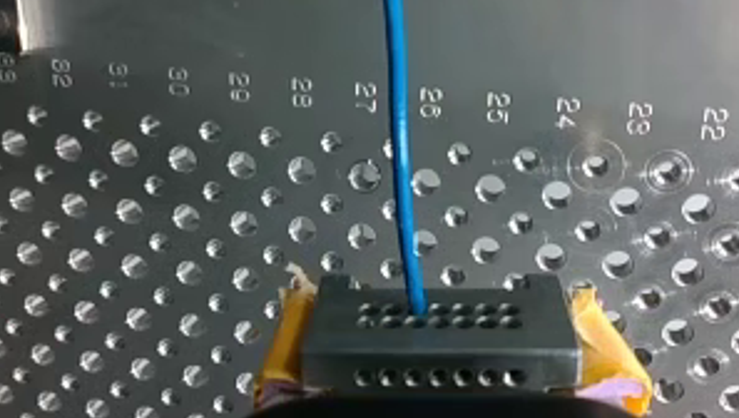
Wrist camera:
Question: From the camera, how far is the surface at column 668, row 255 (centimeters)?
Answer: 21.7 centimetres

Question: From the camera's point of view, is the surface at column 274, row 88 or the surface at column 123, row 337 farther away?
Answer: the surface at column 123, row 337

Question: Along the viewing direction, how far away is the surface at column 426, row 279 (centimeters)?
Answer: 24.0 centimetres

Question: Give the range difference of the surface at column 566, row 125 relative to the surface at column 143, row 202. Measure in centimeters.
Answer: -4.3 centimetres

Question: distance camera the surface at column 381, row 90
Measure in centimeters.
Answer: 22.3 centimetres

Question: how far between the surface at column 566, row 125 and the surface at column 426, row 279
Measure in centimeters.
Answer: 6.6 centimetres

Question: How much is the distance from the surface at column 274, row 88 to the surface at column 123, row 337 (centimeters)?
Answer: 11.1 centimetres

